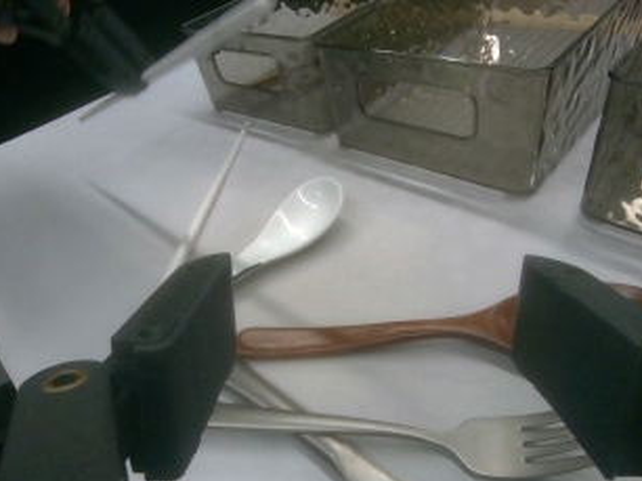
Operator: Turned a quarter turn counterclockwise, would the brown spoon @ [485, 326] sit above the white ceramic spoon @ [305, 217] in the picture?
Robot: yes
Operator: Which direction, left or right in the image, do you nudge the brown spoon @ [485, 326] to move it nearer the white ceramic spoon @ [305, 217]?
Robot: left
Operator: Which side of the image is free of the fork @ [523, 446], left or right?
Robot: left
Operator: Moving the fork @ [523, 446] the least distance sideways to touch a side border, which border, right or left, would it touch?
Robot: right
